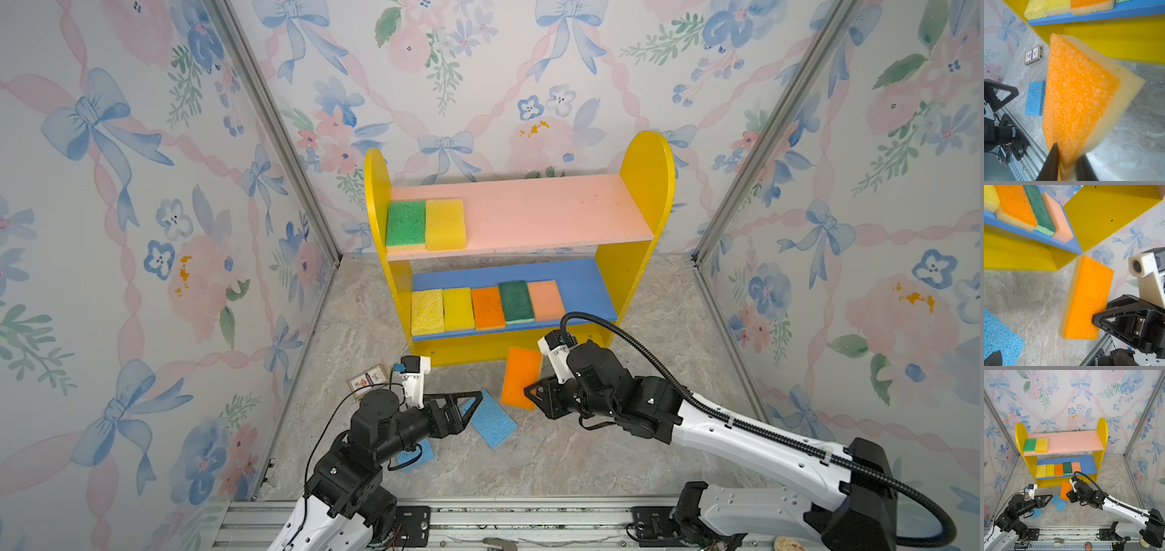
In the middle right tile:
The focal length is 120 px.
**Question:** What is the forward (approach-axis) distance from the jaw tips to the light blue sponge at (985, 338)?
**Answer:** I'd say 3.9 inches.

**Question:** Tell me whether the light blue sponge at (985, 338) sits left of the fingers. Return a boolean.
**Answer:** true

